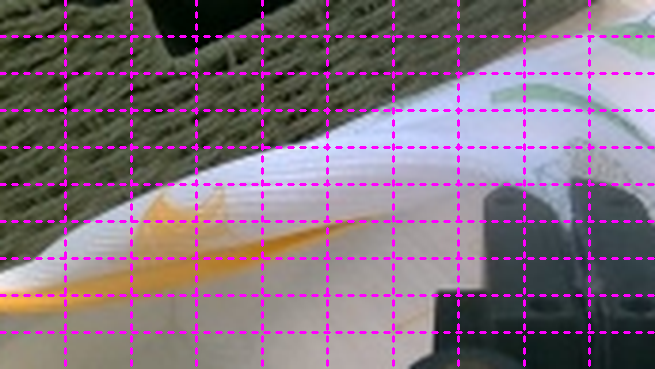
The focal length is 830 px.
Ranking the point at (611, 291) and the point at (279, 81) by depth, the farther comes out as the point at (279, 81).
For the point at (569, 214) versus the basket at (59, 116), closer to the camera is the point at (569, 214).
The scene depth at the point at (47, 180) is 31 centimetres.
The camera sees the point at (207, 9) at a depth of 34 centimetres.
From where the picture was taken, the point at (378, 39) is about 36 centimetres away.
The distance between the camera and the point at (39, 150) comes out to 30 centimetres.
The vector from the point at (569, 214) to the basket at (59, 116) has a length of 23 centimetres.
